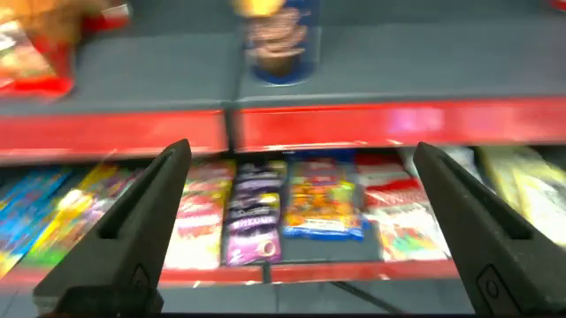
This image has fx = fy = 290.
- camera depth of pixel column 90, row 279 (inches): 2.6
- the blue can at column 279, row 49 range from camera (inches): 9.4
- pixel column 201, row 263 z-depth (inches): 22.6
